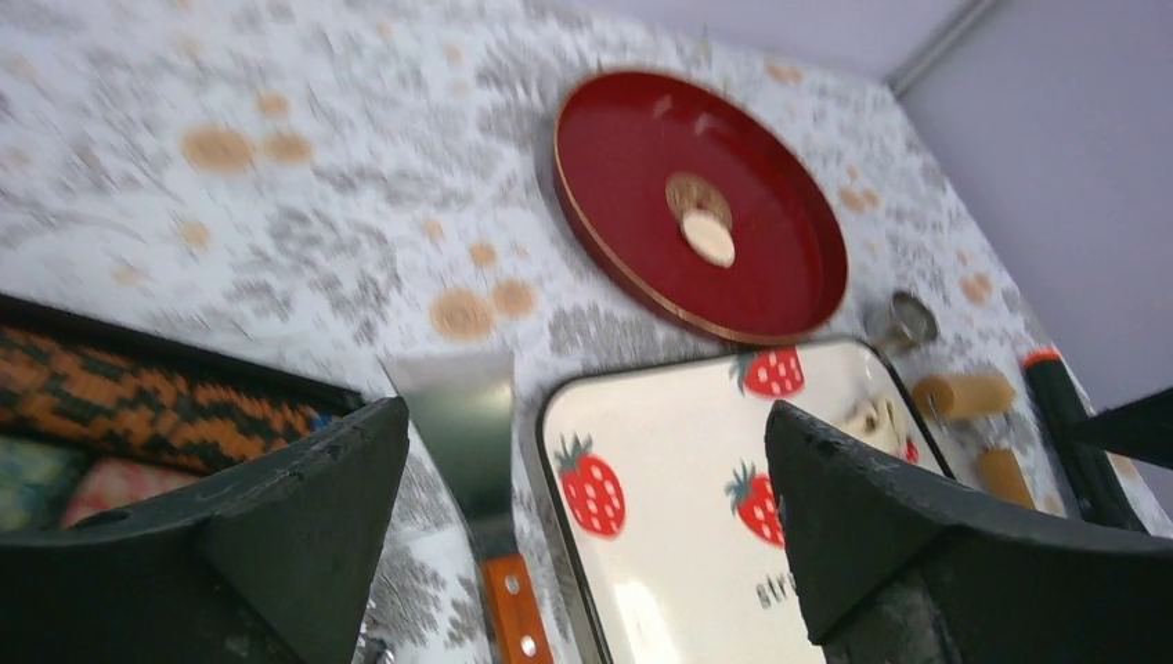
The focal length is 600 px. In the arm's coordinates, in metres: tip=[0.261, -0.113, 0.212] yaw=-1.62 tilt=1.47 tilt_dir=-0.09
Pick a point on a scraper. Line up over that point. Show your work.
Scraper: pixel (464, 415)
Going straight down, the gripper lands at: (427, 576)
Offset right in the image ≈ 0.007 m
Offset up in the image ≈ 0.090 m
Image right, in the arm's axes = (cos(yaw), sin(yaw)) = (cos(-1.62), sin(-1.62)) = (-0.049, -0.999)
Image up, in the arm's axes = (-sin(yaw), cos(yaw)) = (0.999, -0.049)
Move = offset right × image right + offset up × image up = 0.007 × (-0.049, -0.999) + 0.090 × (0.999, -0.049) = (0.090, -0.011) m
Goal = tip + move = (0.261, -0.113) + (0.090, -0.011) = (0.351, -0.124) m
Length of the move = √(0.090² + (-0.011)²) = 0.091 m
Lined up already (within 0.02 m)? 0.091 ≥ 0.02, so no
